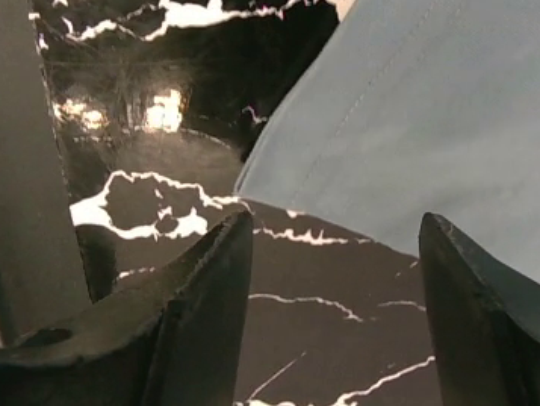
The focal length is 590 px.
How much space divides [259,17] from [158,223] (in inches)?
2.78

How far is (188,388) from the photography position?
0.10 metres

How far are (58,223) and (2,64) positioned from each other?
50mm

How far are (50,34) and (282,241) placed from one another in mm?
88

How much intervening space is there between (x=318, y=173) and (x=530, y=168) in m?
0.06

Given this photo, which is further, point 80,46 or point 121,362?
point 80,46

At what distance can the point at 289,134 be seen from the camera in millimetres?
163

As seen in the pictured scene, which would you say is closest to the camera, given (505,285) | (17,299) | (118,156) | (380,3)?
(505,285)

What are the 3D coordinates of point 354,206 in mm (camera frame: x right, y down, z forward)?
(26, 1, 178)

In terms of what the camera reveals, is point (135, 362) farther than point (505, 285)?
No

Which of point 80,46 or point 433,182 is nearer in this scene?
point 80,46

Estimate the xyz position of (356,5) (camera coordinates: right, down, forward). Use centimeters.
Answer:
(2.1, -4.9, 14.3)

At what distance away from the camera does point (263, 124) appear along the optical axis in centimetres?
16.4

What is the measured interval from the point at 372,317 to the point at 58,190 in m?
0.11

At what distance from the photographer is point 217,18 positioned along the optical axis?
0.482ft

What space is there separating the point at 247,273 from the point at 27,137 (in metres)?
0.07

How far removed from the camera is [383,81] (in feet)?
0.51

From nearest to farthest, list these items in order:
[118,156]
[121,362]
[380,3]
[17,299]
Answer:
[121,362], [380,3], [118,156], [17,299]

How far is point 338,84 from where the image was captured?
0.15m

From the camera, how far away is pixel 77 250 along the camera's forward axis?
189mm

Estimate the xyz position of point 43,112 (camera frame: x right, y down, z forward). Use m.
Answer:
(-0.059, -0.024, 0.162)

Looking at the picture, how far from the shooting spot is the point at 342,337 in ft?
0.70

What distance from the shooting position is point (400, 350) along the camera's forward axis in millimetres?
217
